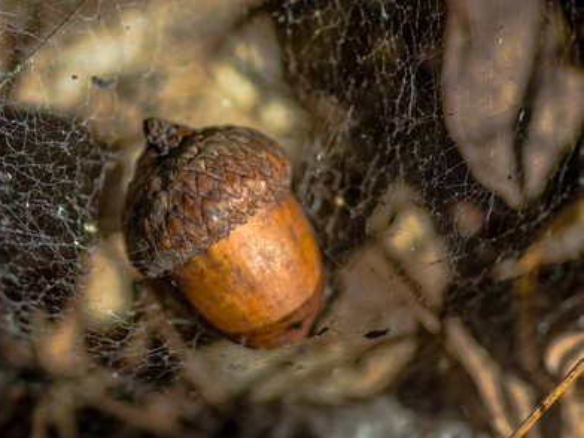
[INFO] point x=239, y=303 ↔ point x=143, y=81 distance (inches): 1
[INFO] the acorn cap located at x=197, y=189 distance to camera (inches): 2
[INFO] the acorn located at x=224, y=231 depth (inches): 2
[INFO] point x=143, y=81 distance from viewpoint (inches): 3
